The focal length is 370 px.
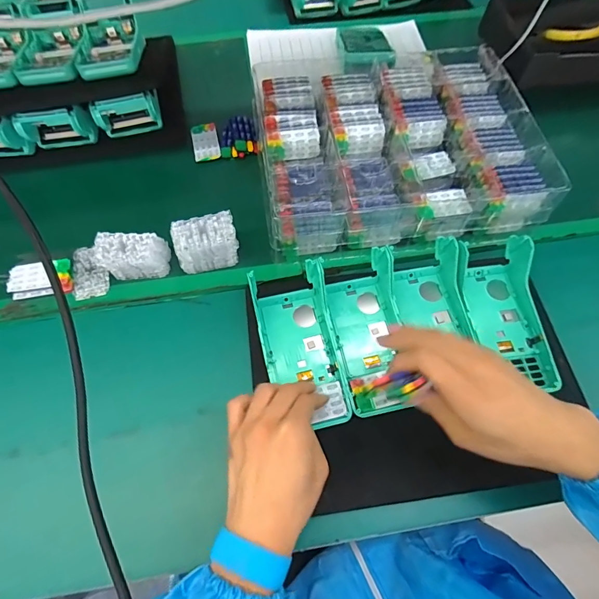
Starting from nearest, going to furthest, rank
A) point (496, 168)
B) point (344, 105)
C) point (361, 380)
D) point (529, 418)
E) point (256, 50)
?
1. point (529, 418)
2. point (361, 380)
3. point (496, 168)
4. point (344, 105)
5. point (256, 50)

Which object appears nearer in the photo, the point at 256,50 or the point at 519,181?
the point at 519,181

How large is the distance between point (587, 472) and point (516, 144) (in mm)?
373

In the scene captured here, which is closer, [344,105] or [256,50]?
[344,105]

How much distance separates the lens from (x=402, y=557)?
15.24 inches

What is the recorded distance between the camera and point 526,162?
1.475ft

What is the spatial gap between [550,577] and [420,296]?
0.338 metres

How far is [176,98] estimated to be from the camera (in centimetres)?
57.6

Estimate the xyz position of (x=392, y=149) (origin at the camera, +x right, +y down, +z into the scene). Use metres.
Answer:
(0.119, -0.192, 0.479)

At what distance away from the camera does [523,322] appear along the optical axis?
425 mm

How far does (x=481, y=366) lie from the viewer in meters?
0.289

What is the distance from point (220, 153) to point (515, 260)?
1.332ft

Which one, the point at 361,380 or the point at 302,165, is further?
the point at 302,165

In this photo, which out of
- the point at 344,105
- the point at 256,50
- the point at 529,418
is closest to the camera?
the point at 529,418

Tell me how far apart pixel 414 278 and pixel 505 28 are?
0.447m

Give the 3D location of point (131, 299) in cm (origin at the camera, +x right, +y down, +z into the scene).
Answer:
(-19.9, 0.0, 44.3)

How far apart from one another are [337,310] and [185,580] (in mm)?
281

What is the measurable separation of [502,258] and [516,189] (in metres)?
0.080

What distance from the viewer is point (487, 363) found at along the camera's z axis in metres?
0.293

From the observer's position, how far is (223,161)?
1.765 ft

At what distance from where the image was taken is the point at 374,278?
1.457 ft

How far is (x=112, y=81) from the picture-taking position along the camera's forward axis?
1.708ft

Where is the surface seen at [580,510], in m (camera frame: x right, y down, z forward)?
(0.222, 0.166, 0.296)
